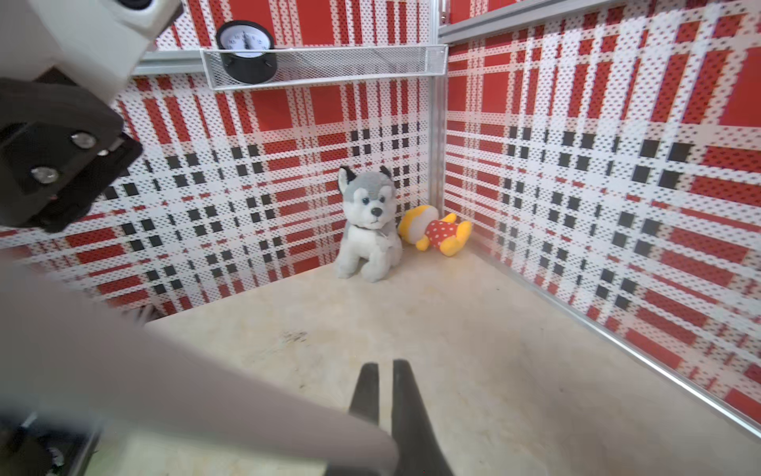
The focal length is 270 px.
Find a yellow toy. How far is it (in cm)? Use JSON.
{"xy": [424, 230], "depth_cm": 68.9}
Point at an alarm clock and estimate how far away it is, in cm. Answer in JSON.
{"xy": [252, 68], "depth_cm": 43.0}
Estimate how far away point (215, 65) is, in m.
0.422
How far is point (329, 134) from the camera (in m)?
0.625
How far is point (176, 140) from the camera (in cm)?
50.3
